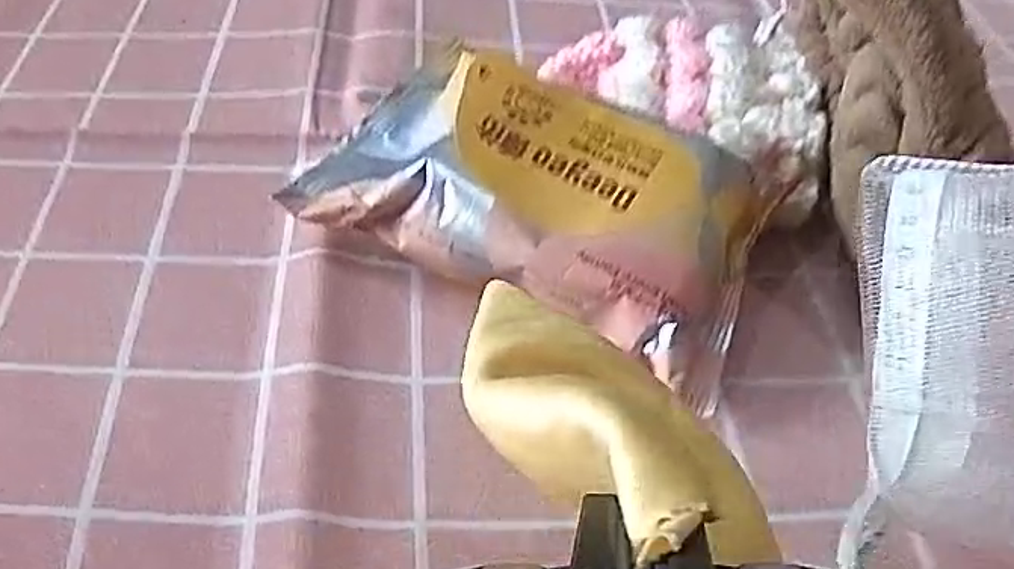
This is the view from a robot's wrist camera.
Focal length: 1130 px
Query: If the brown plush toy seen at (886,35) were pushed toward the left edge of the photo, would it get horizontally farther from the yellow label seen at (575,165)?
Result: No.
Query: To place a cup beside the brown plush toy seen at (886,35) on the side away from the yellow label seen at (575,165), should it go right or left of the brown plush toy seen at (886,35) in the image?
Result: Right.
